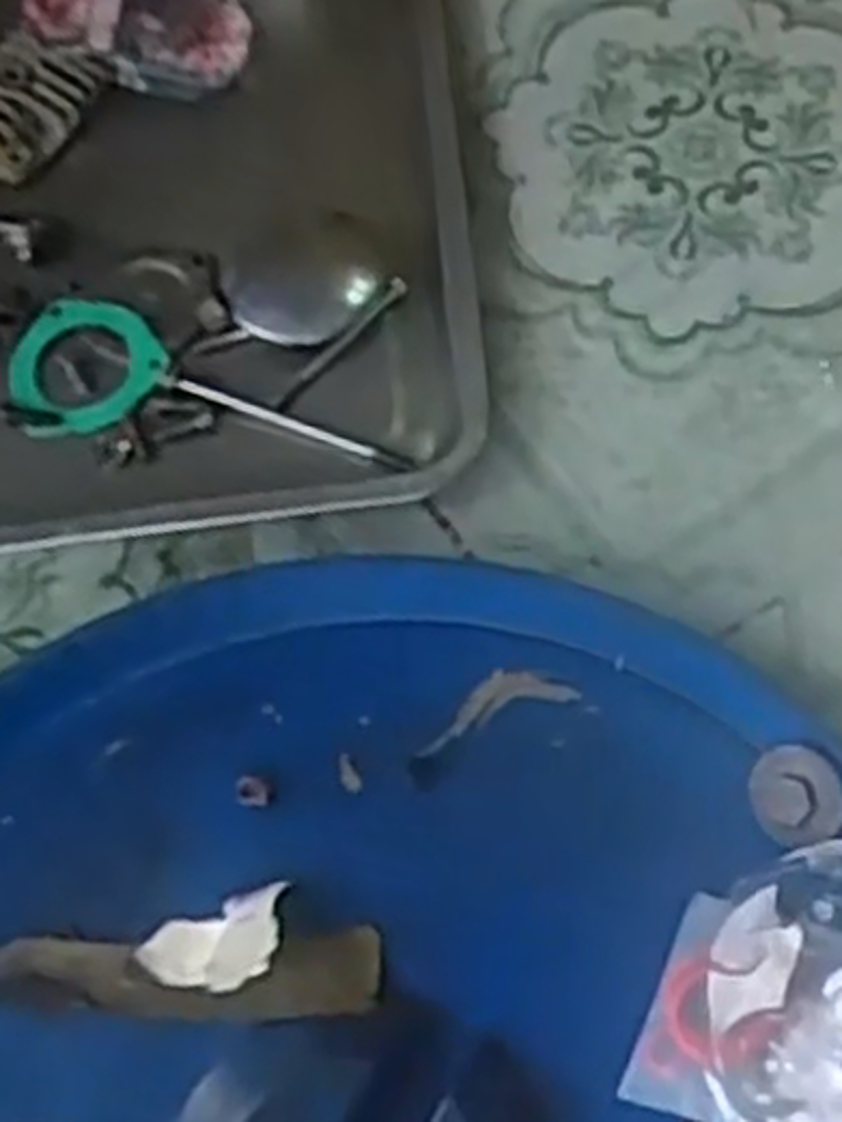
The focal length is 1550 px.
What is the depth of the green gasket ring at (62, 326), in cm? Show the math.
Endpoints: (7, 367), (170, 366)
True size ≈ 7.0 cm
Size in pixels = √((170 - 7)² + (367 - 366)²) = 163 px
Distance from the camera = focal length × true size / size in pixels = 1550 × 7.0 / 163 = 66.6 cm
